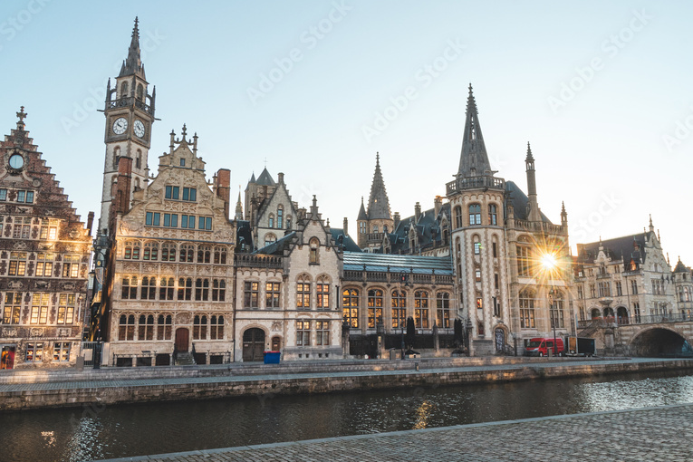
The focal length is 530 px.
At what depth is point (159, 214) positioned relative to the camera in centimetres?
4009

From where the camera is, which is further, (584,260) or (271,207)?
(584,260)

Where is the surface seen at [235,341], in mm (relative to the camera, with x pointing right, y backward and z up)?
(-8680, -41125, -8670)

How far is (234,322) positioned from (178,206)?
1003cm

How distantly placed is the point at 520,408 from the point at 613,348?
43077 mm

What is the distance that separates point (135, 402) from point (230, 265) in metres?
17.6

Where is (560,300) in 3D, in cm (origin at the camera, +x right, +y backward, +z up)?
(2425, -5944, -788)

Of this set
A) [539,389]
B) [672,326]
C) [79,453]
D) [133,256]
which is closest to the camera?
[79,453]

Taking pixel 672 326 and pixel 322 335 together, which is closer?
pixel 322 335

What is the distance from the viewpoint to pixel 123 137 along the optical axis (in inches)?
2545

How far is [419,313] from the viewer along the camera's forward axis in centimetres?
5319

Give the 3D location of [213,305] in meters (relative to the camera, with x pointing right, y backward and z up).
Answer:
(-10.20, -40.47, -5.75)

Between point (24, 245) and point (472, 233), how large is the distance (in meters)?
40.7

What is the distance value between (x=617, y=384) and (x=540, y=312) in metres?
23.1

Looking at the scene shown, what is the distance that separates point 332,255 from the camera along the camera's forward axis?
46657 millimetres

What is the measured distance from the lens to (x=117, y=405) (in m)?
24.5

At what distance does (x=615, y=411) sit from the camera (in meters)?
17.8

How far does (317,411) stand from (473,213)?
38.0 metres

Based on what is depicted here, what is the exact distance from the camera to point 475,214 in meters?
56.8

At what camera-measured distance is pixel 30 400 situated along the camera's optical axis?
23245 millimetres

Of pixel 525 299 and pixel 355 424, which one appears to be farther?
pixel 525 299

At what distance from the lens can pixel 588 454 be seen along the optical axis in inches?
458

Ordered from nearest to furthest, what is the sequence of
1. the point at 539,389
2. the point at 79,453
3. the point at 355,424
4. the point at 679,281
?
the point at 79,453 → the point at 355,424 → the point at 539,389 → the point at 679,281
